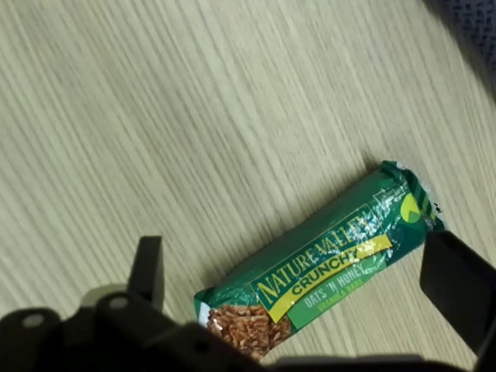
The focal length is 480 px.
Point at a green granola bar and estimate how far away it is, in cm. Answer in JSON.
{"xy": [316, 263], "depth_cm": 22.3}
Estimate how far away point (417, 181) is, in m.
0.23
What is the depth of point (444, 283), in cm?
14.4
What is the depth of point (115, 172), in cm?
21.8
